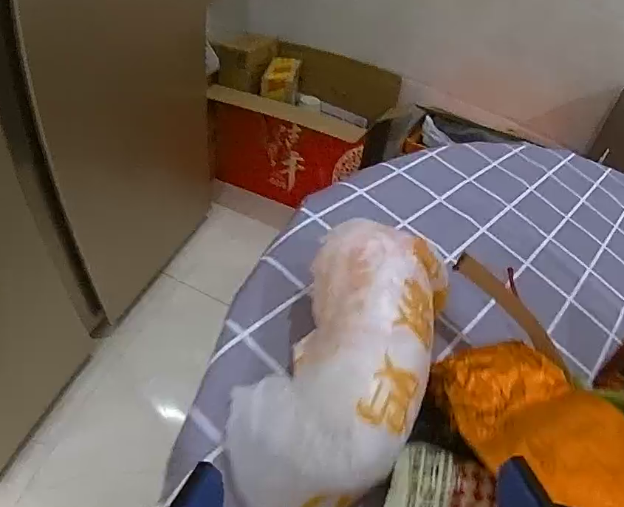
camera-to-point (176, 267) minus camera-to-point (92, 502)?
1) 703 millimeters
2) 419 millimeters
=> 2
camera-to-point (99, 122) minus camera-to-point (560, 266)?
1) 114 millimeters
2) 465 millimeters
3) 56 millimeters
4) 230 millimeters
=> 2
Please report the distance between the lens and point (399, 106).
1) 2259 millimeters
2) 1178 millimeters
3) 614 millimeters
=> 2
Estimate the camera's range to point (353, 76).
1) 697 millimeters
2) 1188 millimeters
3) 409 millimeters
4) 240 millimeters
=> 2
please estimate depth for point (243, 107)
1) 1793 millimeters
2) 2964 millimeters
3) 657 millimeters
4) 1085 millimeters
=> 4
Measure the straight-line distance from point (99, 122) to point (353, 76).
1) 715 millimeters
2) 1233 millimeters
=> 1
What is the direct line distance between point (560, 266) and point (399, 106)?
1) 525 millimeters
2) 1019 millimeters
=> 2
